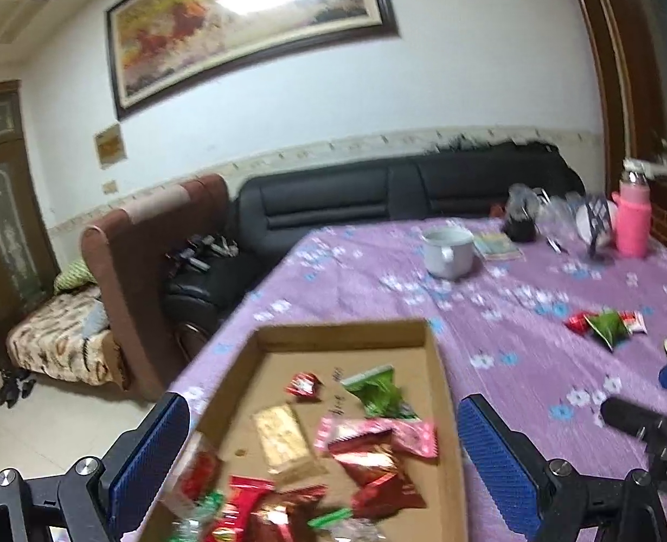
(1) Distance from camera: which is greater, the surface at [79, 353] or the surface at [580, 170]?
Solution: the surface at [580, 170]
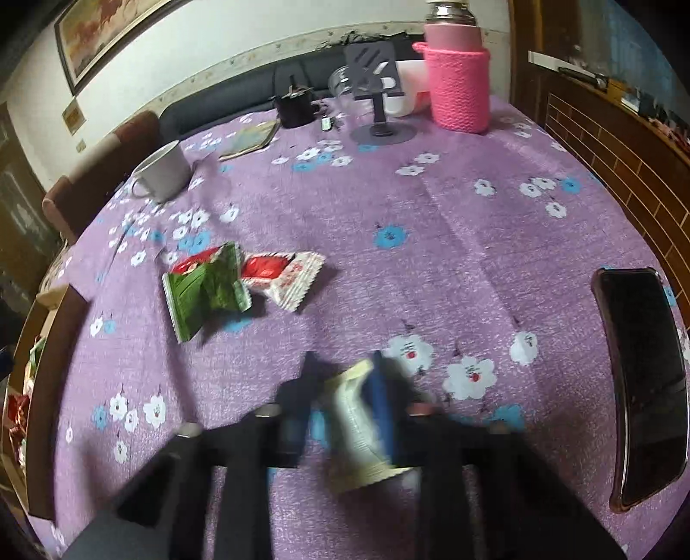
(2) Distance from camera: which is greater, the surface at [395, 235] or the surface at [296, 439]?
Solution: the surface at [395, 235]
